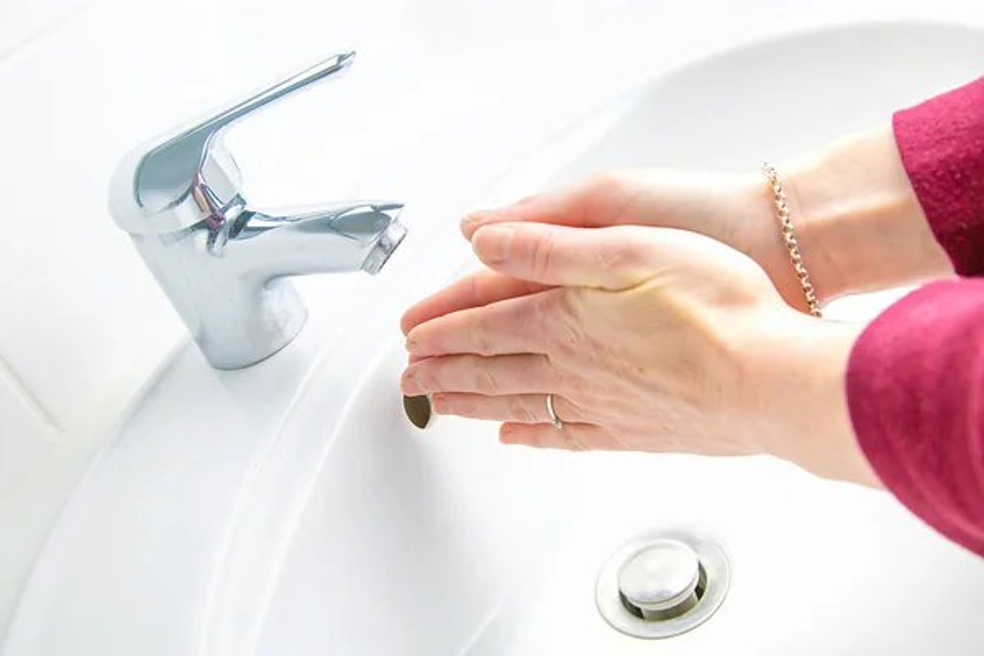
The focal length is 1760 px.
[request] From this photo, how wide is the faucet lever handle at (195, 161)? (Unit: centimetres) Digits only.
[reply] 3.8
[request] Give your best guess for how wide the chrome drain cover is. (Unit: centimetres) Digits only.
[reply] 6.6
[request] Measure the straight-line distance from the chrome faucet at (238, 236) to the faucet lever handle at (195, 161). (Unit: centimetres) Digits only.
[reply] 4.1
